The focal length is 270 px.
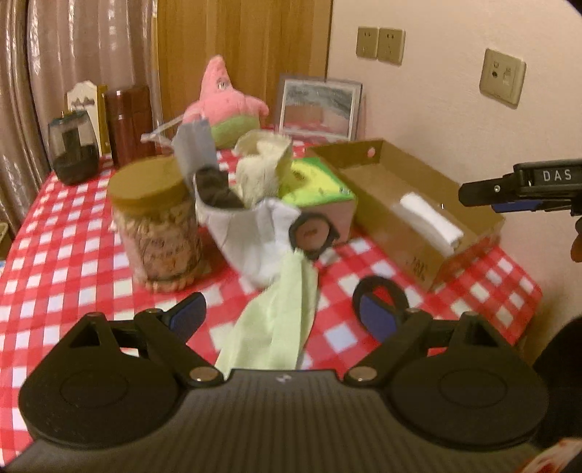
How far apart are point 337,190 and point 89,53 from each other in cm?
156.3

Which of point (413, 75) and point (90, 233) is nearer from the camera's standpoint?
point (90, 233)

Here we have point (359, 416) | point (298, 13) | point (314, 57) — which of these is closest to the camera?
point (359, 416)

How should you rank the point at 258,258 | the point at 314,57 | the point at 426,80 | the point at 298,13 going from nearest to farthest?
the point at 258,258
the point at 426,80
the point at 298,13
the point at 314,57

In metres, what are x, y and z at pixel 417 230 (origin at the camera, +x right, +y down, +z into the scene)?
(0.164, 0.000, 0.307)

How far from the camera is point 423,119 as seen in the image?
50.7 cm

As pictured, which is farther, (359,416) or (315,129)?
(315,129)

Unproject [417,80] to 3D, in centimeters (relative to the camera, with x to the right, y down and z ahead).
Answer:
(29.5, -33.2, 48.3)

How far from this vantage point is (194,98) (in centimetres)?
65.5

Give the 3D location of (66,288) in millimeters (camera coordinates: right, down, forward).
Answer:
(-308, 81, 285)

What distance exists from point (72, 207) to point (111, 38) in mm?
1205

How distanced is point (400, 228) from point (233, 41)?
2.117 ft

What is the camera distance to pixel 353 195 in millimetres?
342

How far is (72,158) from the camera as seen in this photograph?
1.522 ft

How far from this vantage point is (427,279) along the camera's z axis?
1.012 feet

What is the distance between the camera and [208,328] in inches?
10.89

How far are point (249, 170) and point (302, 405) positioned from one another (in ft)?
1.03

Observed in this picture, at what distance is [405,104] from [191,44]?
560 millimetres

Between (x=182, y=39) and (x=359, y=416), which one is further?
(x=182, y=39)

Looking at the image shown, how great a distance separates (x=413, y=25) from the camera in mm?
423

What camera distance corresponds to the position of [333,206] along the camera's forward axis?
334 mm

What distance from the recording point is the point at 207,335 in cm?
26.9

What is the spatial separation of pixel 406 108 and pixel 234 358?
1.997 feet
